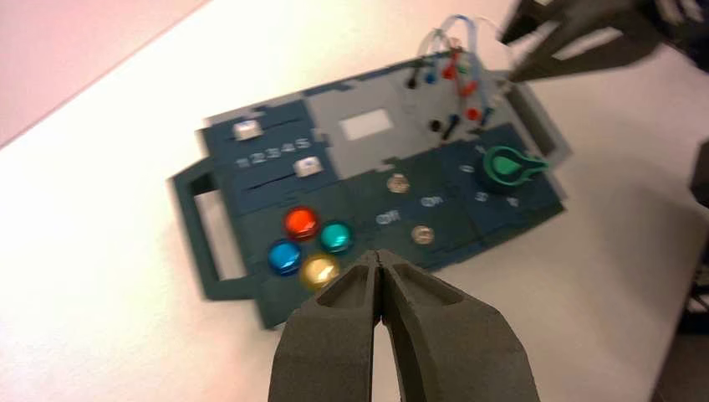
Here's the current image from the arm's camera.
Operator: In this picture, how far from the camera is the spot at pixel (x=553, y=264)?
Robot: 16.8 inches
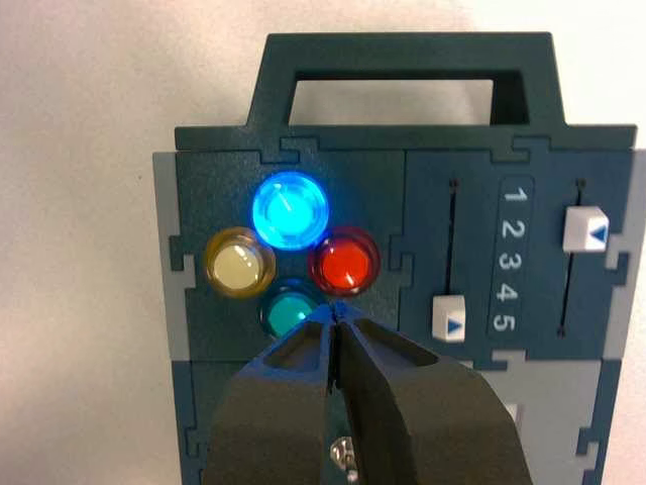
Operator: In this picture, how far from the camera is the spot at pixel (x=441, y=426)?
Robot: 2.8 inches
